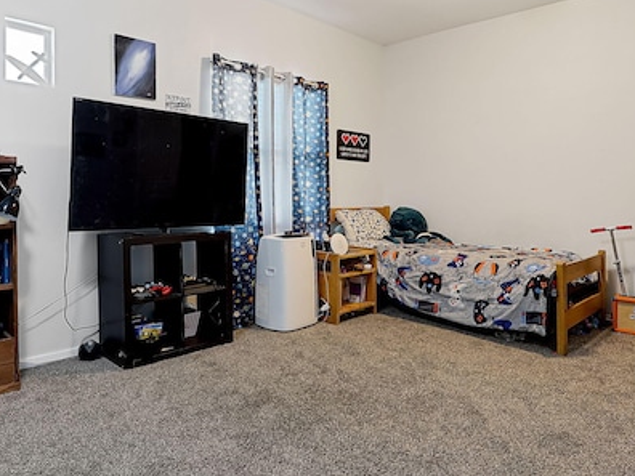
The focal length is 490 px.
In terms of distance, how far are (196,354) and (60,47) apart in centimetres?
203

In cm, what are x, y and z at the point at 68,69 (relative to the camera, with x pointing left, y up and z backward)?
(150, 101, -278)

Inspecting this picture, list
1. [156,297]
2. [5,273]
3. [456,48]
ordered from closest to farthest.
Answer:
1. [5,273]
2. [156,297]
3. [456,48]

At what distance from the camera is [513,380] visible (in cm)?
271

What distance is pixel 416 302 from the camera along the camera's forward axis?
385 centimetres

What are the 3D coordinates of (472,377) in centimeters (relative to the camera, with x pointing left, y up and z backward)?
(-84, -75, -275)

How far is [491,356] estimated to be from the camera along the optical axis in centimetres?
311

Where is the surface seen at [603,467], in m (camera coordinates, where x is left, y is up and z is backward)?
(-1.03, -0.82, -1.88)

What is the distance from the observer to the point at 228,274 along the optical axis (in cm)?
327

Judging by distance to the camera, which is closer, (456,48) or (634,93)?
(634,93)

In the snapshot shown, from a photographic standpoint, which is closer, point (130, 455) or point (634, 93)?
point (130, 455)

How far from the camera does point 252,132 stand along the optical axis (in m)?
3.69

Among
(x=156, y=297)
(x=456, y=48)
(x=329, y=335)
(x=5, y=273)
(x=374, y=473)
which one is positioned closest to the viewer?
(x=374, y=473)

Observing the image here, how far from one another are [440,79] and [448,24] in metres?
0.51

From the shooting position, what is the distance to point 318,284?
3931mm

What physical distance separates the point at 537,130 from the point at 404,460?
129 inches

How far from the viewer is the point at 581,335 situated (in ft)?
11.6

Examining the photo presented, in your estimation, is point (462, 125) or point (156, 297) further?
point (462, 125)

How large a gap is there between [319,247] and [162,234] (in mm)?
1512

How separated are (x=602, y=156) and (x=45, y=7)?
4.06m

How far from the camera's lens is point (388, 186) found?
5.14 metres

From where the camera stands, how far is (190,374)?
2739 millimetres

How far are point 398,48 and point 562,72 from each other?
1646 mm
